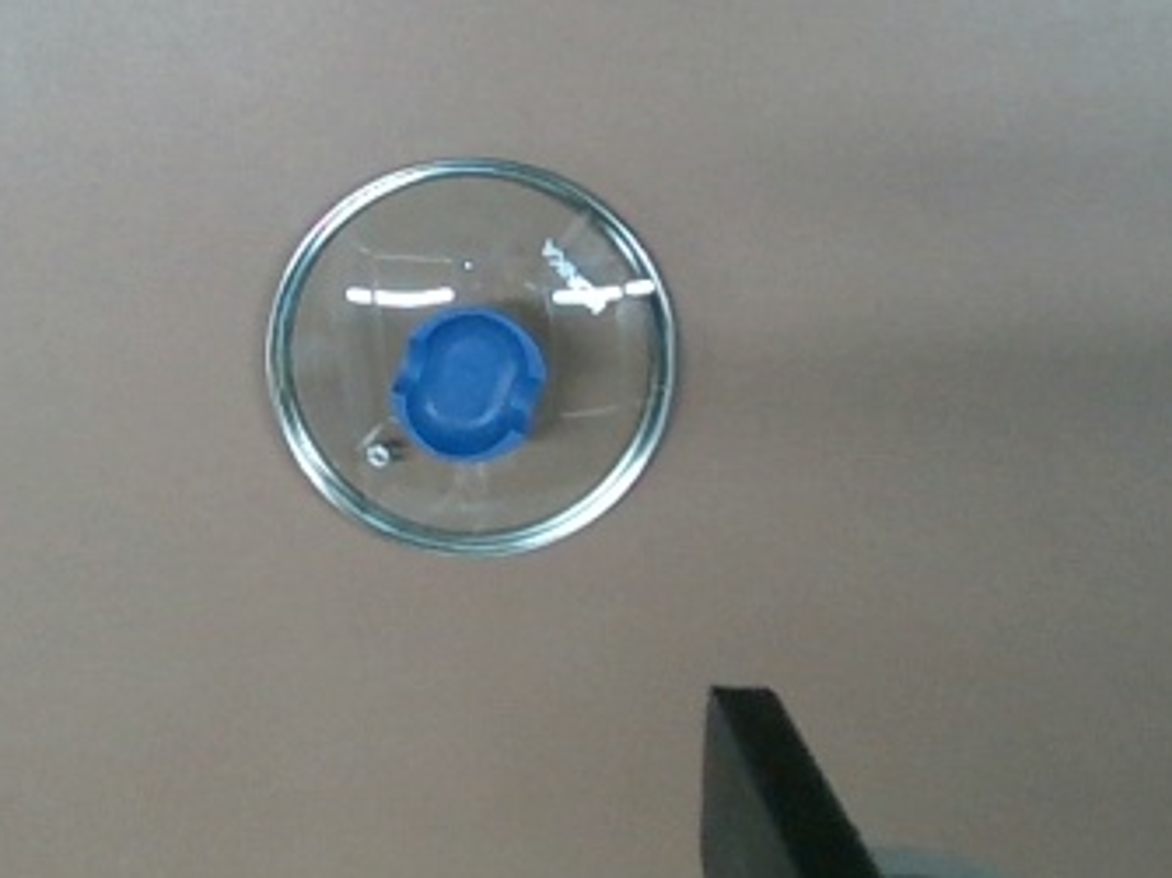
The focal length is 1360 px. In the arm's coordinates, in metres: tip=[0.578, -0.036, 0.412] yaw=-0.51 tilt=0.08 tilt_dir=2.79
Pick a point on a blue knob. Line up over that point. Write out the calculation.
Blue knob: at (470, 379)
Where the gripper would land: (440, 319)
Error right in the picture ~ 0.012 m
Error up in the picture ~ -0.023 m
Picture right, in the arm's axes = (cos(yaw), sin(yaw)) = (cos(-0.51), sin(-0.51)) = (0.873, -0.488)
Picture up, in the arm's axes = (-sin(yaw), cos(yaw)) = (0.488, 0.873)
Move = error right * picture right + error up * picture up = 0.012 * (0.873, -0.488) + (-0.023) * (0.488, 0.873) = (-0.001, -0.026) m
Target = tip + move = (0.578, -0.036) + (-0.001, -0.026) = (0.577, -0.062) m
Length of the move = sqrt((-0.001)**2 + (-0.026)**2) = 0.026 m
Lined up before moving (within 0.02 m)? 0.026 >= 0.02, so no
